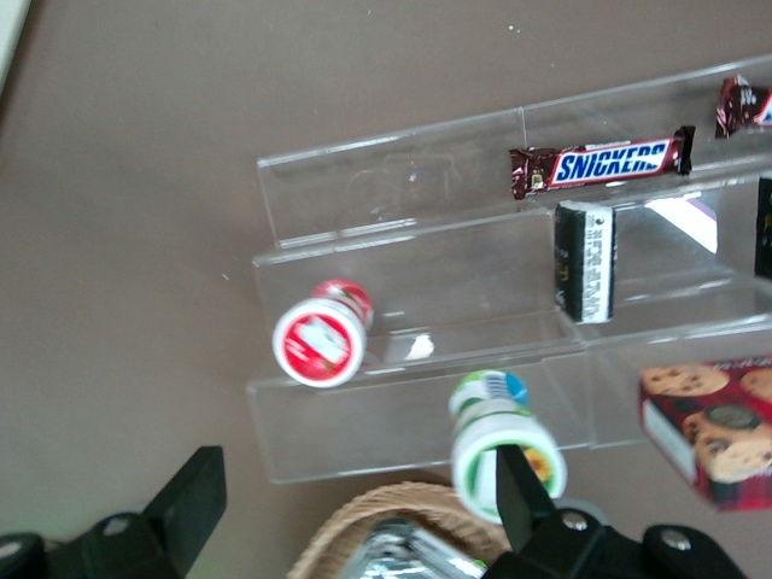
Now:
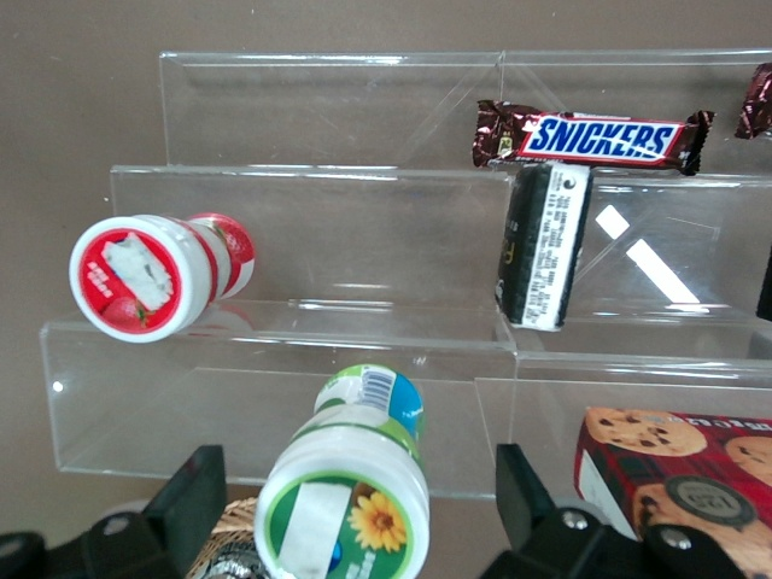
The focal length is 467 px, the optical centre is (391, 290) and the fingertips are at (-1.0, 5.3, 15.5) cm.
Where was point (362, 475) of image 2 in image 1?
[518, 440]
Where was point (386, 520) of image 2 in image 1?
[537, 463]
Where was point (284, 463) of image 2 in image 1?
[464, 445]
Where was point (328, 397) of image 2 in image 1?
[465, 398]
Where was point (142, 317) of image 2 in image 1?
[329, 369]
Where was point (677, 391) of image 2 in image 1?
[703, 346]
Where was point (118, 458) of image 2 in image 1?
[318, 467]
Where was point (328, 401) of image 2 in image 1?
[467, 400]
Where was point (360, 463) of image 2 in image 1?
[513, 434]
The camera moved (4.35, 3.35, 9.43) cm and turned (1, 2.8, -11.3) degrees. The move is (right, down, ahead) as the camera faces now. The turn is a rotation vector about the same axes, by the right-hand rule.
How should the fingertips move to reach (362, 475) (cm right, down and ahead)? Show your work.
In image 1: (518, 440)
Lens distortion: small
With the camera's turn undone = (518, 440) rotated by (-1, -2.8, 11.3) degrees = (462, 467)
Parallax in x = 462 − 362 = 100 px
Pixels from centre = 462 − 391 = 71 px
Depth = (focal length × move right − pixels from centre × move ahead) ÷ parallax = (467 × 4.35 − 71 × 9.43) ÷ 100 = (2031.45 − 669.53) ÷ 100 = 1361.92 ÷ 100 = 13.6 cm
Right of the camera = (x − centre x) × depth ÷ focal length = (362 − 391) × 13.6 ÷ 467 = -0.8 cm
Down from the camera = (y − centre y) × depth ÷ focal length = (475 − 290) × 13.6 ÷ 467 = 5.4 cm
From the fingertips = (right, down, depth) − fingertips = (-0.8, 5.4, 13.6) − (-1.0, 5.3, 15.5) = (0.2, 0.1, -1.9) cm
If I closed now, would that point be between the fingertips? yes
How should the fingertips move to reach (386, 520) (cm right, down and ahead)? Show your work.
In image 1: (537, 463)
Lens distortion: small
With the camera's turn undone = (537, 463) rotated by (-1, -2.8, 11.3) degrees = (476, 493)
Parallax in x = 476 − 386 = 90 px
Pixels from centre = 476 − 391 = 85 px
Depth = (focal length × move right − pixels from centre × move ahead) ÷ parallax = (467 × 4.35 − 85 × 9.43) ÷ 90 = (2031.45 − 801.55) ÷ 90 = 1229.9 ÷ 90 = 13.7 cm
Right of the camera = (x − centre x) × depth ÷ focal length = (386 − 391) × 13.7 ÷ 467 = -0.1 cm
Down from the camera = (y − centre y) × depth ÷ focal length = (520 − 290) × 13.7 ÷ 467 = 6.7 cm
From the fingertips = (right, down, depth) − fingertips = (-0.1, 6.7, 13.7) − (-1.0, 5.3, 15.5) = (0.9, 1.4, -1.8) cm
If I closed now, would that point be between the fingertips? maybe
